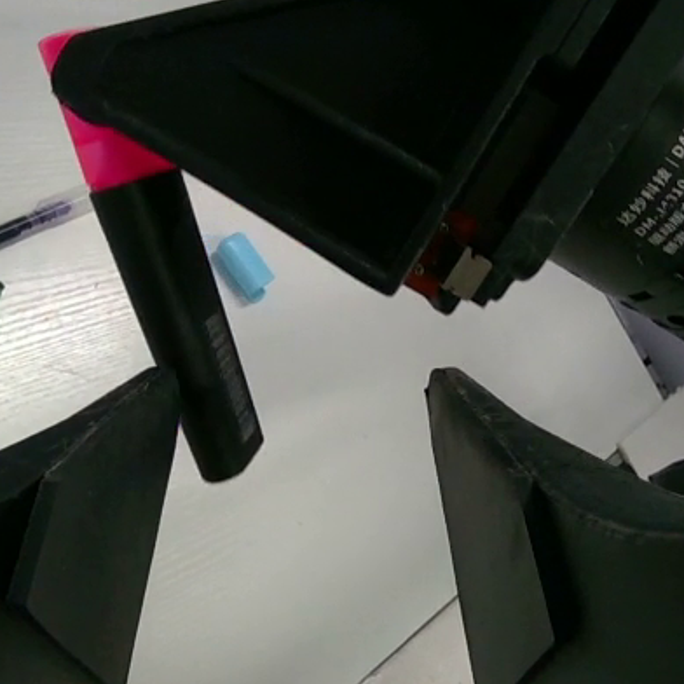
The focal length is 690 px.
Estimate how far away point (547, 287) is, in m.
0.676
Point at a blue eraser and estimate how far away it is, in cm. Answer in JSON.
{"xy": [239, 260], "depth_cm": 44.5}
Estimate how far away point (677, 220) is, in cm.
14.3
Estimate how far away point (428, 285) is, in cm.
14.3
